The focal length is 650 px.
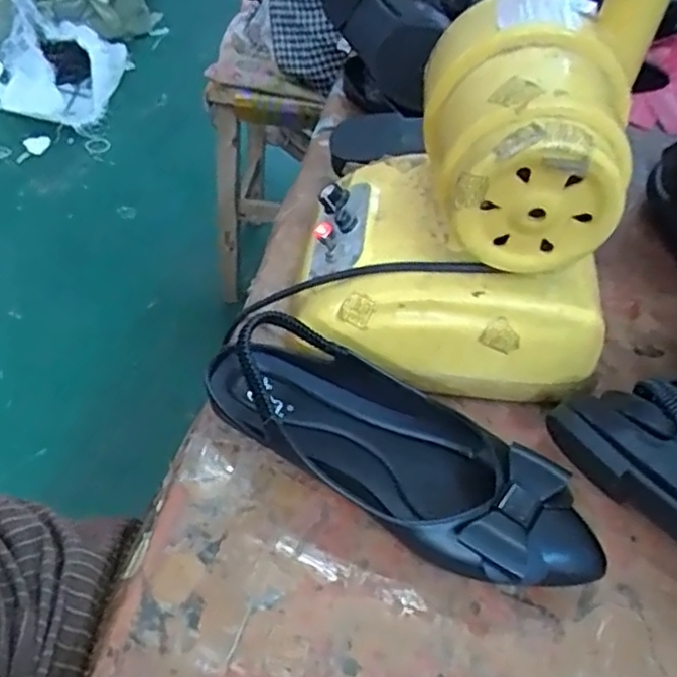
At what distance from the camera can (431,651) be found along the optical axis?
0.345m

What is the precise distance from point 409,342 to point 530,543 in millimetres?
143

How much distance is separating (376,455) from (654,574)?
0.581 ft

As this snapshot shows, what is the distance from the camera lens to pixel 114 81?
2.054 meters

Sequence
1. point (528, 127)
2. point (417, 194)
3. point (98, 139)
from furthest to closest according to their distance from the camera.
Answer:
point (98, 139) → point (417, 194) → point (528, 127)

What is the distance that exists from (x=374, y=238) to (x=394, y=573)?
0.223m

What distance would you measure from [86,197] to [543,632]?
5.248 ft

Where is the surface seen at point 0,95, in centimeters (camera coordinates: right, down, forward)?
(-100.1, -72.0, 192.9)

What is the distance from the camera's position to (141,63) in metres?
2.397

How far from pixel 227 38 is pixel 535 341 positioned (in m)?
1.008

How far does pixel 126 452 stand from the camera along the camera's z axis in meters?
1.292

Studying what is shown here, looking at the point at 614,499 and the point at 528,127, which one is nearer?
the point at 528,127

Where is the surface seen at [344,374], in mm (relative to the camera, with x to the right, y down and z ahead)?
(4, 23, 426)

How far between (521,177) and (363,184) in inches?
6.79

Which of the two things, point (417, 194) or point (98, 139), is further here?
point (98, 139)

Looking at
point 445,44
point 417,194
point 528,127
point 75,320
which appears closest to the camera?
point 528,127

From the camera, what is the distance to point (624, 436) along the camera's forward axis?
1.242ft

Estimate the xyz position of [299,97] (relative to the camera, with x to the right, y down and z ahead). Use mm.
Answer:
(-65, -403, 1088)

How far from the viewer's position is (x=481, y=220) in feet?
1.209

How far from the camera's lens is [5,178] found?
1720 mm

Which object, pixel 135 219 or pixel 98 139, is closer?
pixel 135 219

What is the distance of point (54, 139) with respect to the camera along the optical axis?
1841 mm

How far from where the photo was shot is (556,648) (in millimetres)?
352
